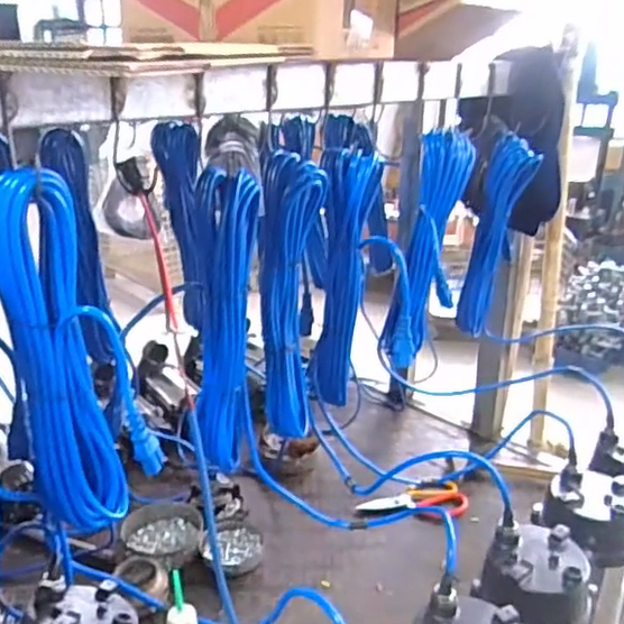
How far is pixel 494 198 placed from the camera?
1071 millimetres

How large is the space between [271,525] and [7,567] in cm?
43.1

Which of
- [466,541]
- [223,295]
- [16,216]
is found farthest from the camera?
[466,541]

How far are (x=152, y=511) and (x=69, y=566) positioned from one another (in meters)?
0.480

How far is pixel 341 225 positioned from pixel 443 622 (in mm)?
459

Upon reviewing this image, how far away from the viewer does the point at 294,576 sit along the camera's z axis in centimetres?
105.2

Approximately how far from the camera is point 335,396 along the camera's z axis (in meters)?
0.910

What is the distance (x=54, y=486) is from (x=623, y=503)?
0.679 metres

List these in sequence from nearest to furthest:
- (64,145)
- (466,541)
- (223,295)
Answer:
(223,295) → (64,145) → (466,541)

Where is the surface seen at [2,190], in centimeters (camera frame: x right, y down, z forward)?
(-24.6, -9.7, 52.0)

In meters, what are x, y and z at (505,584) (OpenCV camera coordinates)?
(0.213, 0.300, 0.720)

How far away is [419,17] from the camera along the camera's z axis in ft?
2.650

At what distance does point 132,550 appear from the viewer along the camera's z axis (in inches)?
42.43

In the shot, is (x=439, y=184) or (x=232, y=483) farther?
(x=232, y=483)

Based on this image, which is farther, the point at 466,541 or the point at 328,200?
the point at 466,541

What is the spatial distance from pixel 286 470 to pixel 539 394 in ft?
1.806

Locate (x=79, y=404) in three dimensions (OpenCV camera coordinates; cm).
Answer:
(-22.1, 8.8, 62.0)

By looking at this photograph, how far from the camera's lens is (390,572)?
3.464ft

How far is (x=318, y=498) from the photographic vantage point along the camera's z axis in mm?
1240

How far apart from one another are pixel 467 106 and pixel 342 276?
1.490ft

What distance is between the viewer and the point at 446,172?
36.51 inches

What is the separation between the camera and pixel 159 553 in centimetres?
107.7

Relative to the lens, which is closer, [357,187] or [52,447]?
[52,447]
